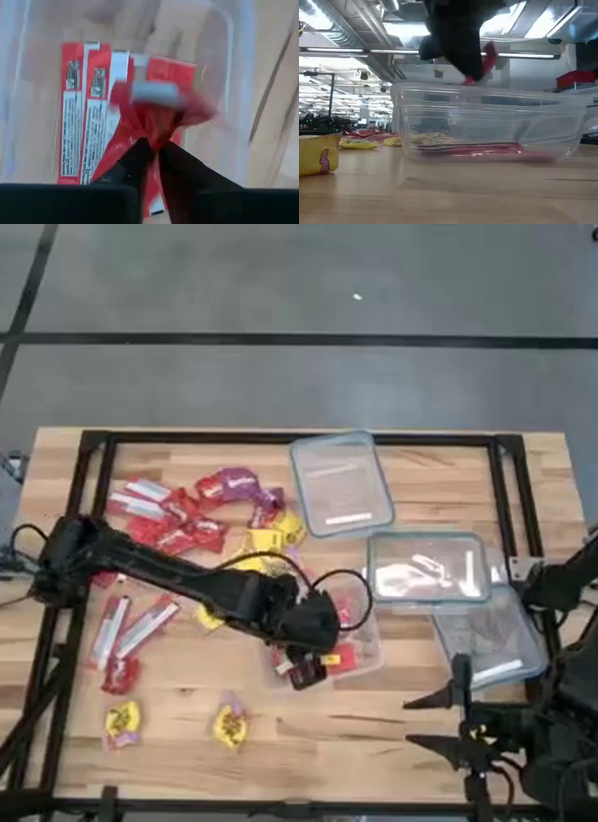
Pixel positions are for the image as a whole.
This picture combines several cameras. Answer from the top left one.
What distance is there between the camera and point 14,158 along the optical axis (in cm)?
18.8

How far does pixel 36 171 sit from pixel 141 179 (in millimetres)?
168

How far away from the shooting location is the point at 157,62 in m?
0.217

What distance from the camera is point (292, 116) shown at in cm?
24.1

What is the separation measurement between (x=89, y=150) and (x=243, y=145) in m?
0.166

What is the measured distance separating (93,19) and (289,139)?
0.834ft

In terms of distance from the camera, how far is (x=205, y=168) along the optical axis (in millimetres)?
72

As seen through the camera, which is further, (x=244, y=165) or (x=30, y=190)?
(x=244, y=165)

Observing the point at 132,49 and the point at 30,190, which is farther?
the point at 132,49

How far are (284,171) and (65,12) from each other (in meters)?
0.296

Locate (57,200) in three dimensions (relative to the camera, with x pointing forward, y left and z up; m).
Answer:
(0.035, 0.017, -0.016)

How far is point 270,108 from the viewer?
0.237 m

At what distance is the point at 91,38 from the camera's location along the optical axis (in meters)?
0.210

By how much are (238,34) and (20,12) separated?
23.8 centimetres

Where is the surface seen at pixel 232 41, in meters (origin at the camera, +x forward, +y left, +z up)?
(0.235, -0.093, 0.079)

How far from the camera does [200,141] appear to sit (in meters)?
0.222

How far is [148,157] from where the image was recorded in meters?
0.091

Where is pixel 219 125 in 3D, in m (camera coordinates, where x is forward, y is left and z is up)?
(0.227, -0.076, -0.015)

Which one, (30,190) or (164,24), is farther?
(164,24)

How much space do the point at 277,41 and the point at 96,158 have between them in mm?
242

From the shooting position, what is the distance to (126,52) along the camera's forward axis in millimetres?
215
